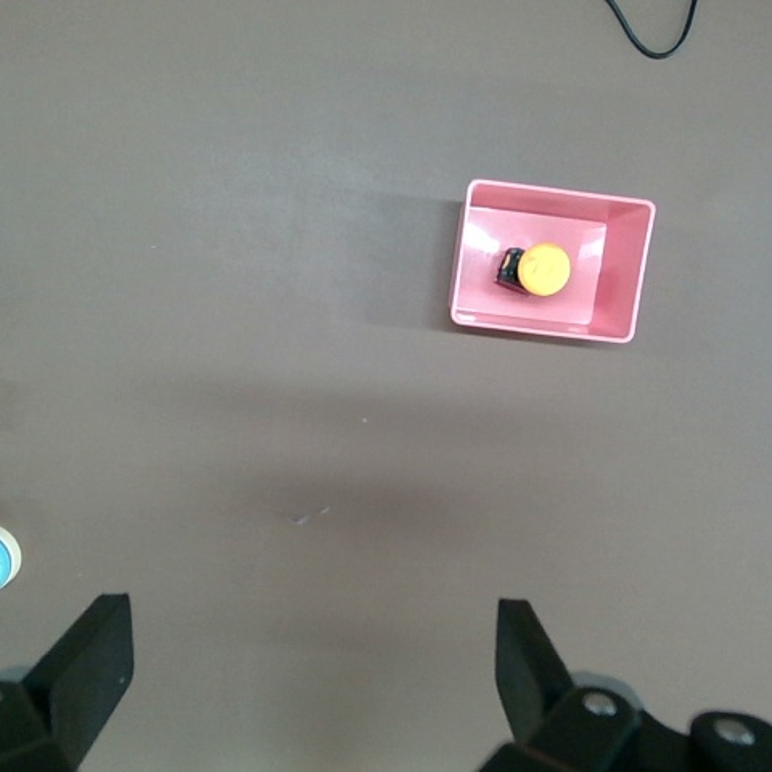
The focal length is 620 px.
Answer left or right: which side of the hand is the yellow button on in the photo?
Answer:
right
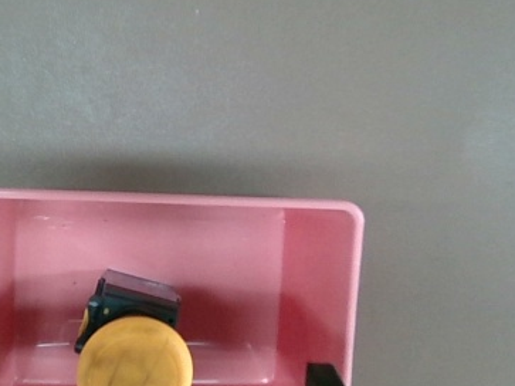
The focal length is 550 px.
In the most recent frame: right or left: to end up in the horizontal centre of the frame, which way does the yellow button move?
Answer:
right
